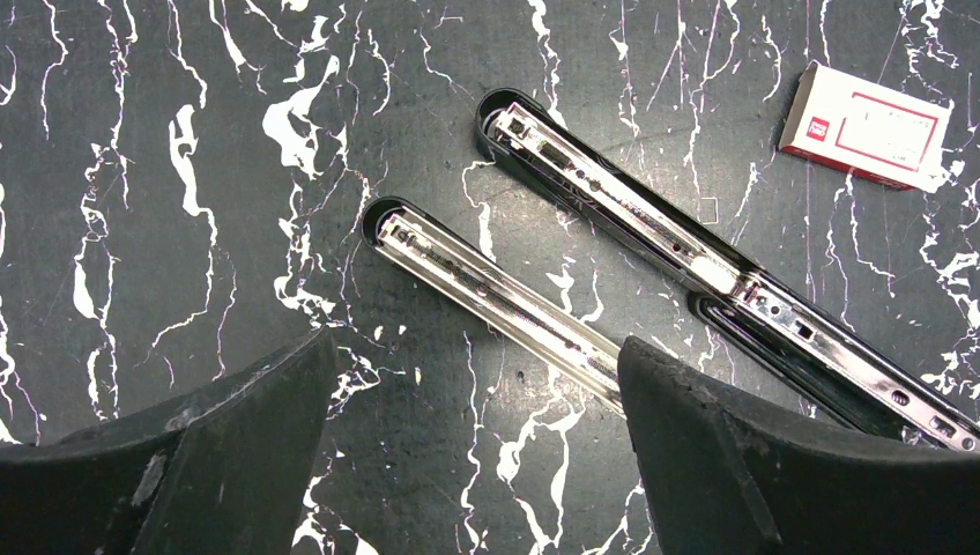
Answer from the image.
Tell me whether the small white box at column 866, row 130 is left or right of the end effector.
Options: right | left
right
does the gripper need to shift right to line up with the red label at column 818, row 124
Options: No | Yes
Yes
If I'm looking through this camera, how far away is the small white box?
Options: 828 millimetres | 543 millimetres | 233 millimetres | 356 millimetres
233 millimetres
Tell me the along-axis distance from the gripper's tips to the red label at column 818, row 124.
Options: 124 millimetres | 226 millimetres | 413 millimetres | 68 millimetres
124 millimetres
